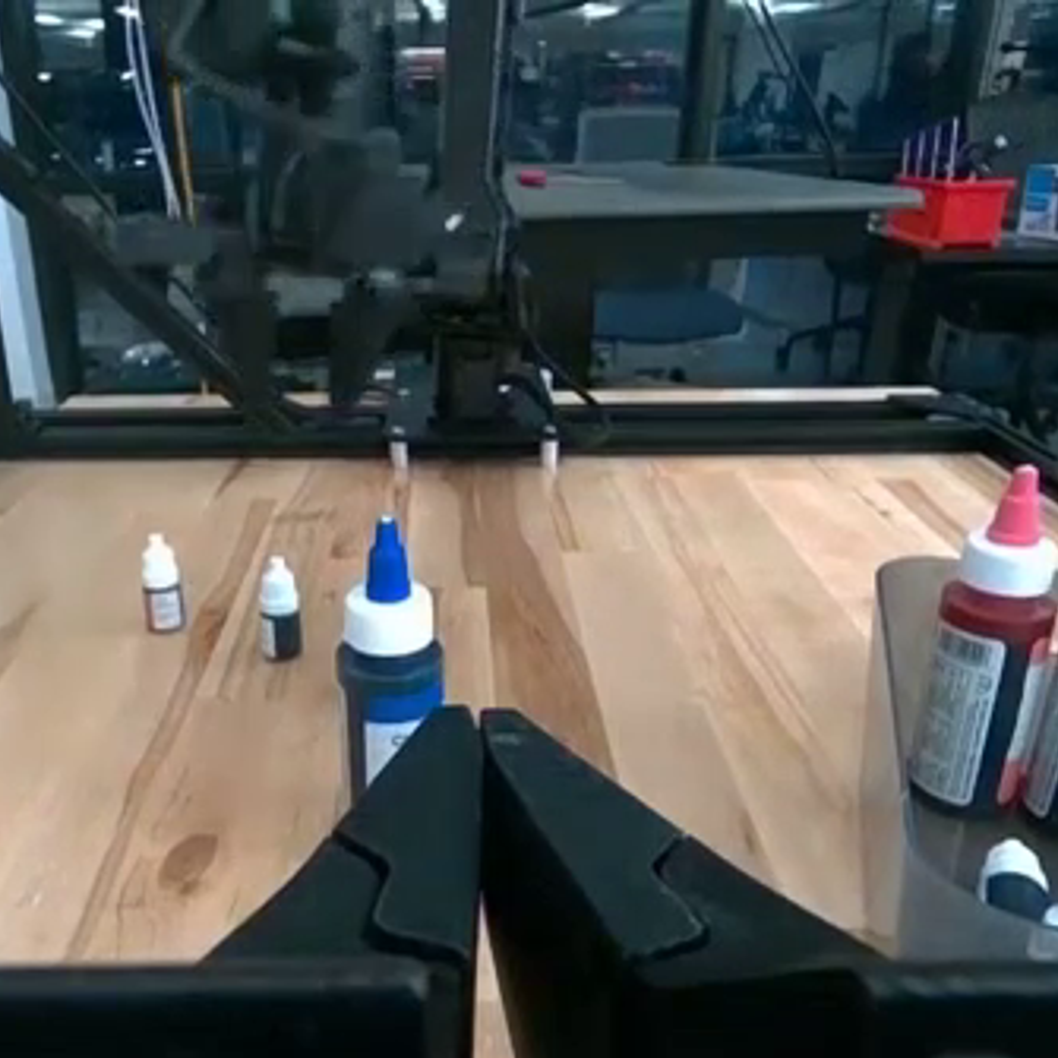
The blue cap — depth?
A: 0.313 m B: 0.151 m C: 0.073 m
A
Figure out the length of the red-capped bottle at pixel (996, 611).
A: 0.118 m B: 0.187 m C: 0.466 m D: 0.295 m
A
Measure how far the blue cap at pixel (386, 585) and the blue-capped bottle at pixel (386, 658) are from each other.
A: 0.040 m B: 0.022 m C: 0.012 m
B
